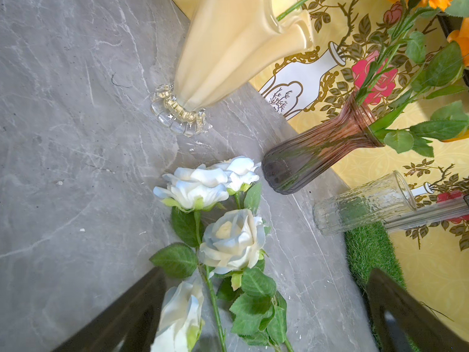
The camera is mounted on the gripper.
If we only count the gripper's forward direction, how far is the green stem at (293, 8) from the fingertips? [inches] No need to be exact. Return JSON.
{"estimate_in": 10}
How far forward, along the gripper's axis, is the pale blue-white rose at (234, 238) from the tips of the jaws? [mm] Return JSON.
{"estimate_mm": 102}
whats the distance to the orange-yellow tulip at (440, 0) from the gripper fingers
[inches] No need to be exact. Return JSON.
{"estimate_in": 12}
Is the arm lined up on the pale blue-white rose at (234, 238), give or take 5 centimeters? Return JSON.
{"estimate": false}
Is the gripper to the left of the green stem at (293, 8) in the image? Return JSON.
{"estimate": true}
